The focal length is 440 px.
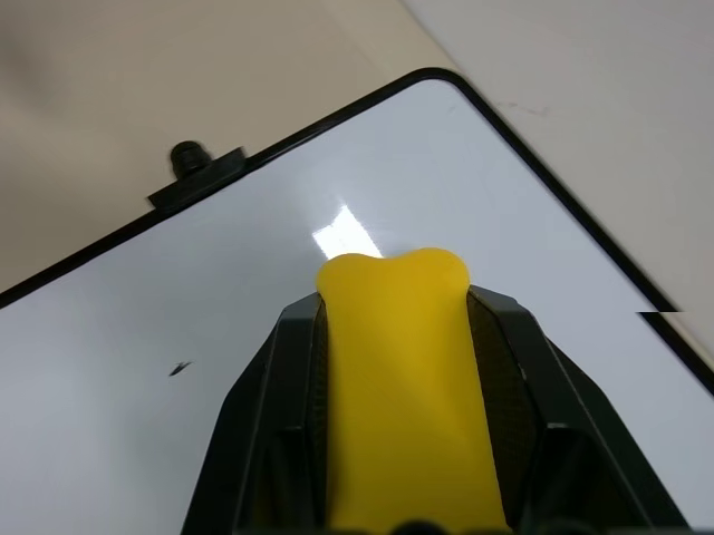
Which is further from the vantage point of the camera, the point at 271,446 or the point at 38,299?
the point at 38,299

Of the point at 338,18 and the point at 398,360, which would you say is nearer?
the point at 398,360

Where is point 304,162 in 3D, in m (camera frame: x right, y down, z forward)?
(-0.013, -0.030, 0.124)

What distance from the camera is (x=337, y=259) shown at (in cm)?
10.2

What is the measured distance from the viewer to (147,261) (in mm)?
115

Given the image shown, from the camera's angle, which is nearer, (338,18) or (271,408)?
(271,408)

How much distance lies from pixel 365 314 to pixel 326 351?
0.039 feet

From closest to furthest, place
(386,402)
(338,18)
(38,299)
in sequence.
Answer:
(386,402) < (38,299) < (338,18)

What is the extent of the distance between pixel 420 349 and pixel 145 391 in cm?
6.6

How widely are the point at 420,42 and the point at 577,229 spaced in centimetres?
8.5

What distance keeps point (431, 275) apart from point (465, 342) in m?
0.017

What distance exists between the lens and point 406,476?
0.079 m

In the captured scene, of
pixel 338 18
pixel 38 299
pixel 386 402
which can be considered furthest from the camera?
pixel 338 18

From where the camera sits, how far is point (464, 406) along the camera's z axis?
0.274 feet

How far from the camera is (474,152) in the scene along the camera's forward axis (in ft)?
0.403

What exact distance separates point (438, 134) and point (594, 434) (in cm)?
9.0

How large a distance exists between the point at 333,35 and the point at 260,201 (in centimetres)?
7.7

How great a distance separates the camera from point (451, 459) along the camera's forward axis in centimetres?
8.0

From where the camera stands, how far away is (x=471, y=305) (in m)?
0.092

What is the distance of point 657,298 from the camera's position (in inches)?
4.19

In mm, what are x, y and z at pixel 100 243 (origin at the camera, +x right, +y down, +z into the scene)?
(-69, -7, 120)

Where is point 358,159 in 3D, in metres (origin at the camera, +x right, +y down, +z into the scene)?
(0.002, -0.030, 0.123)

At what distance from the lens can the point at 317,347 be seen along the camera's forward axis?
76 millimetres
